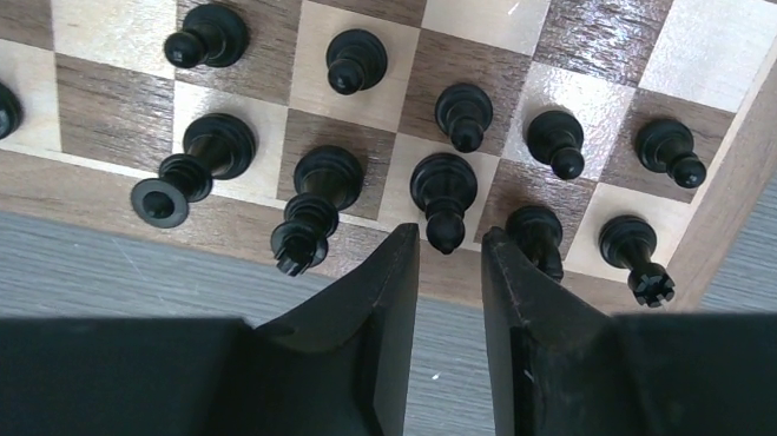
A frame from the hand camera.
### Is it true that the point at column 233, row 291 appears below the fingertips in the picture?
Yes

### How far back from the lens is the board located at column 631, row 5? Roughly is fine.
13 centimetres

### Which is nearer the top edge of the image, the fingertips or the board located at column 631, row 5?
The board located at column 631, row 5

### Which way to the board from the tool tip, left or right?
Right

